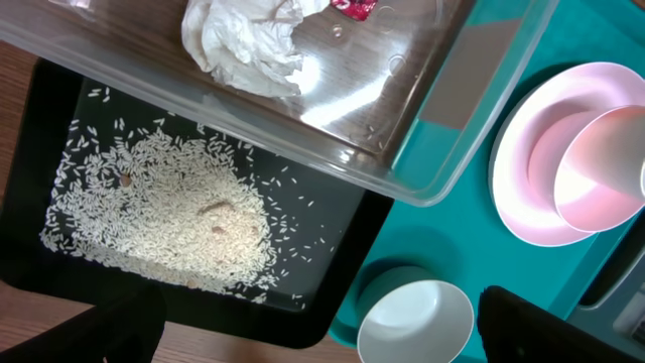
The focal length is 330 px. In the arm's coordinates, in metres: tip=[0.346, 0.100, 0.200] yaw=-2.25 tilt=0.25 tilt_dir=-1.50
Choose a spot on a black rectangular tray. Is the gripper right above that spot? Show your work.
Black rectangular tray: pixel (41, 271)
Where the gripper would land: (280, 156)
Error right in the picture ≈ -0.203 m
Error up in the picture ≈ -0.093 m
Picture right, in the arm's axes = (cos(yaw), sin(yaw)) = (cos(-2.25), sin(-2.25)) = (-0.628, -0.778)
Picture up, in the arm's axes = (-sin(yaw), cos(yaw)) = (0.778, -0.628)
Move = error right × picture right + error up × picture up = -0.203 × (-0.628, -0.778) + (-0.093) × (0.778, -0.628) = (0.055, 0.216) m
New position = tip + move = (0.346, 0.100) + (0.055, 0.216) = (0.401, 0.316) m
Distance to move = √(0.055² + 0.216²) = 0.223 m
Lined up (within 0.02 m)? 0.223 ≥ 0.02, so no
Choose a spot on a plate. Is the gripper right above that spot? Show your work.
Plate: pixel (597, 86)
Where the gripper would land: (280, 156)
Error right in the picture ≈ 0.299 m
Error up in the picture ≈ 0.064 m
Picture right, in the arm's axes = (cos(yaw), sin(yaw)) = (cos(-2.25), sin(-2.25)) = (-0.628, -0.778)
Picture up, in the arm's axes = (-sin(yaw), cos(yaw)) = (0.778, -0.628)
Move = error right × picture right + error up × picture up = 0.299 × (-0.628, -0.778) + 0.064 × (0.778, -0.628) = (-0.138, -0.273) m
New position = tip + move = (0.346, 0.100) + (-0.138, -0.273) = (0.208, -0.173) m
Distance to move = √((-0.138)² + (-0.273)²) = 0.306 m
Lined up (within 0.02 m)? 0.306 ≥ 0.02, so no
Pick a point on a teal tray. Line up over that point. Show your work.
Teal tray: pixel (450, 237)
Where the gripper would land: (280, 156)
Error right in the picture ≈ 0.178 m
Error up in the picture ≈ -0.093 m
Picture right, in the arm's axes = (cos(yaw), sin(yaw)) = (cos(-2.25), sin(-2.25)) = (-0.628, -0.778)
Picture up, in the arm's axes = (-sin(yaw), cos(yaw)) = (0.778, -0.628)
Move = error right × picture right + error up × picture up = 0.178 × (-0.628, -0.778) + (-0.093) × (0.778, -0.628) = (-0.184, -0.080) m
New position = tip + move = (0.346, 0.100) + (-0.184, -0.080) = (0.162, 0.020) m
Distance to move = √((-0.184)² + (-0.080)²) = 0.201 m
Lined up before the move (within 0.02 m)? 0.201 ≥ 0.02, so no
